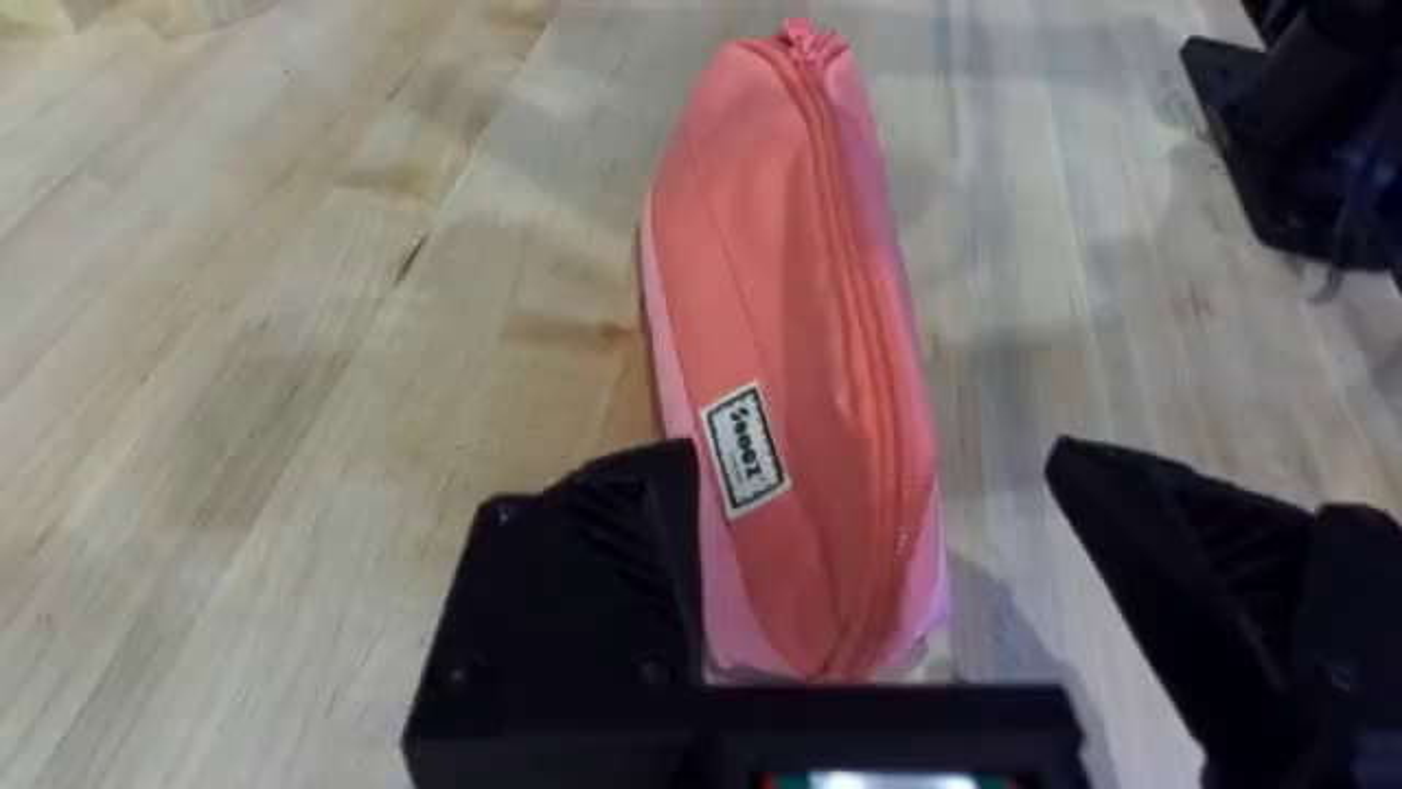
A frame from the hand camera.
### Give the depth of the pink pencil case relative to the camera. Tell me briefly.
Looks like 8.3 in.

